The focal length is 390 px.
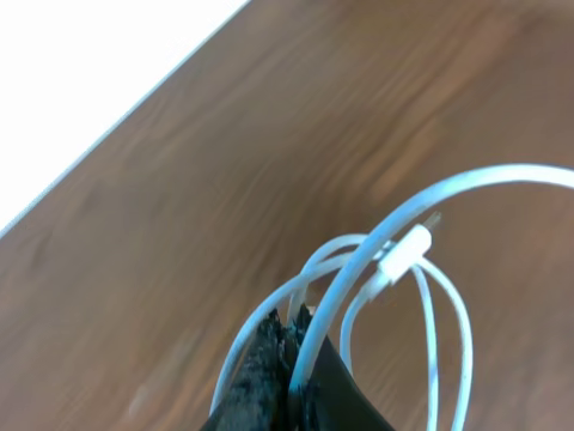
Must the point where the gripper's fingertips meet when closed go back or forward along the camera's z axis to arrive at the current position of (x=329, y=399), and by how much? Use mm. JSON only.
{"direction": "back", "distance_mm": 34}

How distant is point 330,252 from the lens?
334 millimetres

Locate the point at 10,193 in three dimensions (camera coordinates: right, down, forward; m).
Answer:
(-0.333, -0.027, 0.456)

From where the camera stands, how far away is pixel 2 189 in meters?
0.448

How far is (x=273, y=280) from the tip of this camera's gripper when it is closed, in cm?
24.9

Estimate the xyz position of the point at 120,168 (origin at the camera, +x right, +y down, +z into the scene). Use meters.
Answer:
(-0.205, -0.058, 0.470)

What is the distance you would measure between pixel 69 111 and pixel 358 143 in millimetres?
341

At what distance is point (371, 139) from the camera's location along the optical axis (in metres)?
0.382

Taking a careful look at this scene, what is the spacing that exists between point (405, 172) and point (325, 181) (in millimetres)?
74

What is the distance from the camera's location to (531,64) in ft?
1.210

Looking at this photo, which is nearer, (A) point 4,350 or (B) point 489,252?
(B) point 489,252

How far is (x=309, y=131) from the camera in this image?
41.0 centimetres

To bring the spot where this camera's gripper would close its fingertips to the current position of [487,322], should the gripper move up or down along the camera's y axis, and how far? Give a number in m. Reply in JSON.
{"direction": "down", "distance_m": 0.042}

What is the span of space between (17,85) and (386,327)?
440mm

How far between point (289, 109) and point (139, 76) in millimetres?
211

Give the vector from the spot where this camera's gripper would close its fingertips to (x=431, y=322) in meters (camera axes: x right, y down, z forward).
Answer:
(0.109, 0.045, 0.194)

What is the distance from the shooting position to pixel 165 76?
51.7 centimetres

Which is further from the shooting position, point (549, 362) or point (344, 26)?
point (344, 26)

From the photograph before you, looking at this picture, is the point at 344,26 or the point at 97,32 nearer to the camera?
the point at 97,32

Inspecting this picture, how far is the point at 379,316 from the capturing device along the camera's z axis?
30.4 centimetres

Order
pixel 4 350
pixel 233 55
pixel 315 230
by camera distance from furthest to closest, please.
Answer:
pixel 233 55 > pixel 4 350 > pixel 315 230

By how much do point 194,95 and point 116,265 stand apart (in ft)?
0.764

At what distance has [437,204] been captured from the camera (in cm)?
33.1

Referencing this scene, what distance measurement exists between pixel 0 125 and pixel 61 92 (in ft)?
0.238

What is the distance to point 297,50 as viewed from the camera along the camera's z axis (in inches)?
18.67

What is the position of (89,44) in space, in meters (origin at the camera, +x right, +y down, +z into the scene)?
(-0.224, -0.193, 0.431)

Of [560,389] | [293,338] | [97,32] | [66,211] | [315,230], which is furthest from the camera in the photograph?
[66,211]
